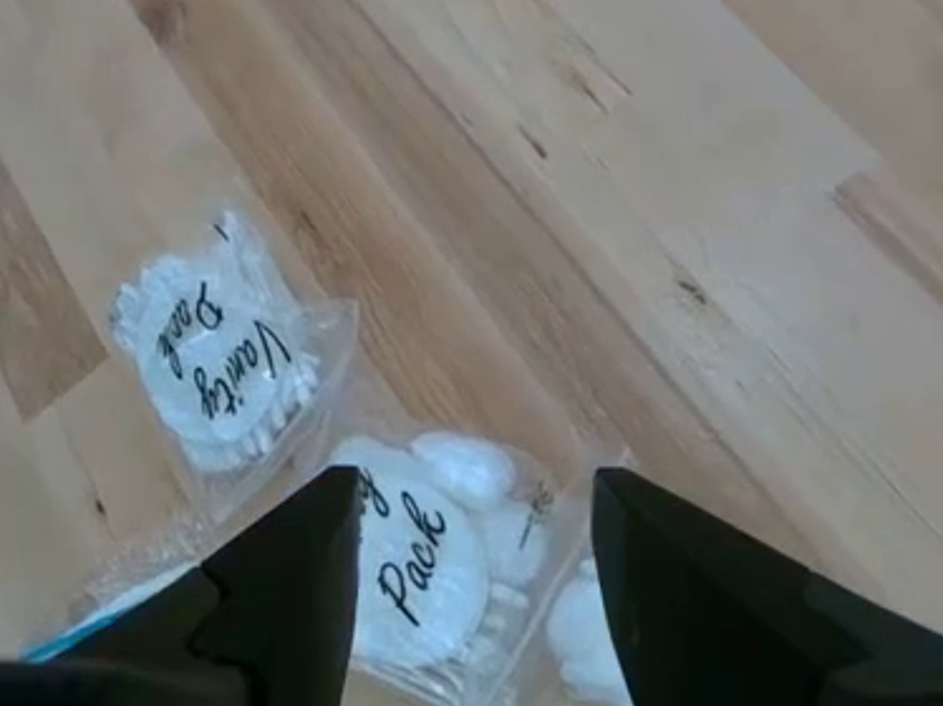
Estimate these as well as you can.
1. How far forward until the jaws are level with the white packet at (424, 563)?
4.6 in
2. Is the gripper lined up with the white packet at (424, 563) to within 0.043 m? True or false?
false
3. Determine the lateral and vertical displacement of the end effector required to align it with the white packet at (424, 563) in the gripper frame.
0.1 in to the left / 3.6 in down
